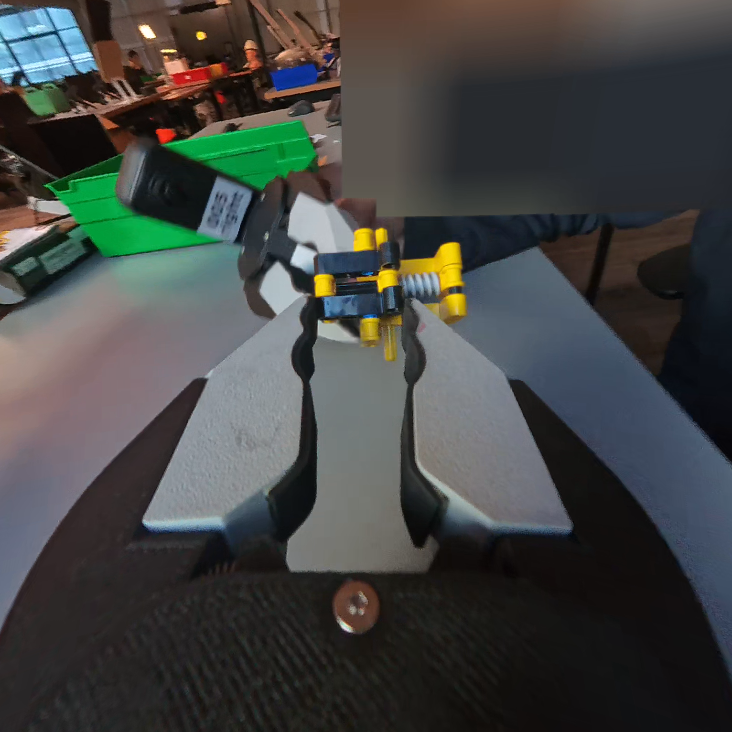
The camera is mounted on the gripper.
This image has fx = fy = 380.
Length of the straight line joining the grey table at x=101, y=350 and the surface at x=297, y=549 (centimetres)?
27.6 centimetres
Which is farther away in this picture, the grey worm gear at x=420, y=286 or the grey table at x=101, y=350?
the grey table
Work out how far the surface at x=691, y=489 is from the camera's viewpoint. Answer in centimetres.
18.3 centimetres
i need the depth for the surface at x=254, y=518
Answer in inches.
2.7 inches
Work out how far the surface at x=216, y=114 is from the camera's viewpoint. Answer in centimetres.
435.3 centimetres
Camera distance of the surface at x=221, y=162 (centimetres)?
41.5 centimetres
